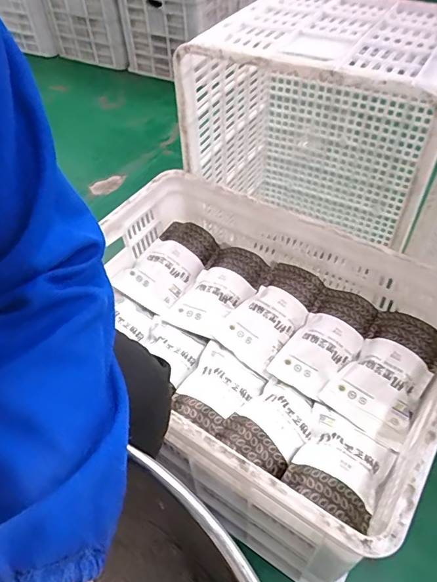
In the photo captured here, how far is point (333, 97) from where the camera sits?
1.004 metres

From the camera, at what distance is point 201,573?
1.418ft

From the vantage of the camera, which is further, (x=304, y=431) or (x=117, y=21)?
(x=117, y=21)

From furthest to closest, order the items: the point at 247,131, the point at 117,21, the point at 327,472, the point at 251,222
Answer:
the point at 117,21 > the point at 247,131 > the point at 251,222 > the point at 327,472

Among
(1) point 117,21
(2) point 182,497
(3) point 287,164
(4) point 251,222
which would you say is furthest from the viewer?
(1) point 117,21

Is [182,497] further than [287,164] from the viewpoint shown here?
No

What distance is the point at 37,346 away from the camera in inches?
11.51

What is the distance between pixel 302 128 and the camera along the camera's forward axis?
1.130 meters

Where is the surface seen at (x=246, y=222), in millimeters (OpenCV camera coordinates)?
(55, -136, 881)

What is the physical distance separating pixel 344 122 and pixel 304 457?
2.607ft

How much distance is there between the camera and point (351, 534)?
1.468 feet

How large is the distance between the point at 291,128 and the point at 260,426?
792 millimetres

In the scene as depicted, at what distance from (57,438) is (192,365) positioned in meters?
0.478

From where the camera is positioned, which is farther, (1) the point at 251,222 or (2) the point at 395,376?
(1) the point at 251,222

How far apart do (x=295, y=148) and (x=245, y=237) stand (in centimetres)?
42.7

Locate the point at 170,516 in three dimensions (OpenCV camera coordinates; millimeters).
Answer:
(-48, 230, 452)

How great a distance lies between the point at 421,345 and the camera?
2.403 ft

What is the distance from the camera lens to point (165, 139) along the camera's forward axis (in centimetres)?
177.0

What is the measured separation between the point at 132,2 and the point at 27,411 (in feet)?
6.430

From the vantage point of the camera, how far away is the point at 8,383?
0.935 feet

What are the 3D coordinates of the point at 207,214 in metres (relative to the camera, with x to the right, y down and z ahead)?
(-0.024, -0.157, 0.913)

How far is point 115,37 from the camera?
1956mm

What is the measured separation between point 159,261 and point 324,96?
1.821ft
